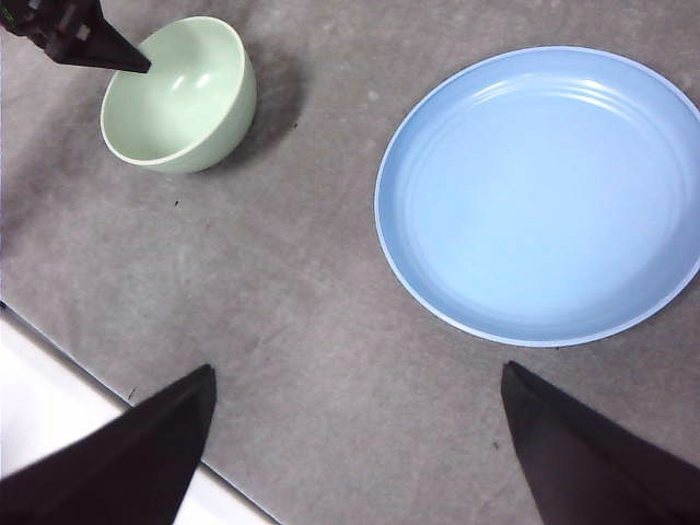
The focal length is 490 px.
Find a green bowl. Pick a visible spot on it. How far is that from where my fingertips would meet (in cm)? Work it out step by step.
Where the fingertips would meet: at (362, 379), depth ≈ 12.3 cm
Green bowl: at (173, 119), depth ≈ 43.1 cm
Forward = object depth − fingertip depth = 43.1 − 12.3 = 30.8 cm
Right of the fingertips ≈ -16.2 cm
Down from the fingertips ≈ -15.3 cm
Distance = √(forward² + right² + down²) = √(30.8² + (-16.2)² + (-15.3)²) = 38.0 cm
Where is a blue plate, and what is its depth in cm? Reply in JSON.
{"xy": [538, 196], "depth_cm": 32.5}
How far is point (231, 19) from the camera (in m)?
0.475
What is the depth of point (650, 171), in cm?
30.8
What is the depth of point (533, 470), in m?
0.105
